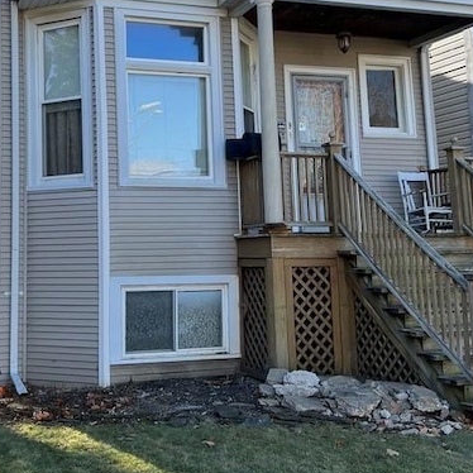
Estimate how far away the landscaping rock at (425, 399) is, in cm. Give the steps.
Edges: (407, 395), (448, 408)
True size ~ 38.6 cm
Size in pixels = sqrt((448 - 407)**2 + (408 - 395)**2) = 43 px
Focal length ~ 750 px
Depth = focal length * true size / size in pixels = 750 * 38.6 / 43 = 673.3 cm
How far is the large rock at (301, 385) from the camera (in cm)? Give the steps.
Edges: (283, 379), (320, 385)
True size ~ 36.7 cm
Size in pixels = sqrt((320 - 283)**2 + (385 - 379)**2) = 37 px
Depth = focal length * true size / size in pixels = 750 * 36.7 / 37 = 743.9 cm
